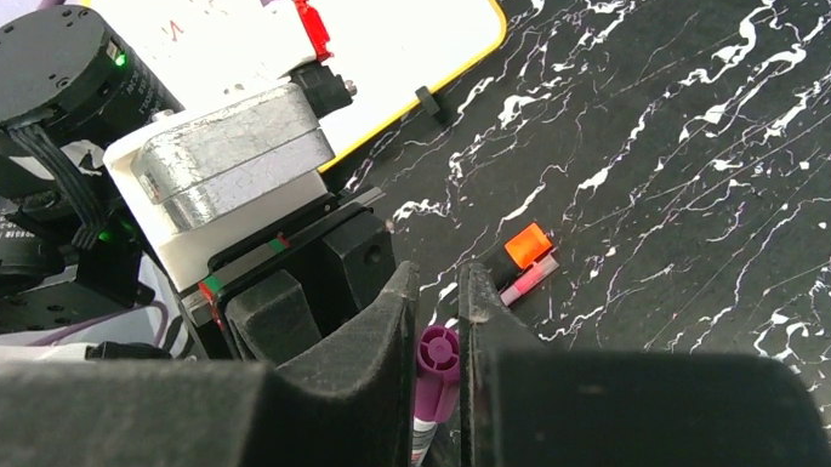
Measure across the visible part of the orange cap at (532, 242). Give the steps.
True span ≈ 3.4 cm
Edges: (512, 259), (544, 233)
Span in the image = sqrt((544 - 512)^2 + (259 - 233)^2) = 41 px
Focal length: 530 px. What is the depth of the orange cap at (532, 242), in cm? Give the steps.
Distance from the camera = focal length * true span / span in the image = 530 * 3.4 / 41 = 44.0 cm
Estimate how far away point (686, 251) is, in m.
0.40
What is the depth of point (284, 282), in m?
0.17
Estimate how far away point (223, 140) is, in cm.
12.4
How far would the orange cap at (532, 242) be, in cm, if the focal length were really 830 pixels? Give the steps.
Distance from the camera = focal length * true span / span in the image = 830 * 3.4 / 41 = 68.8 cm
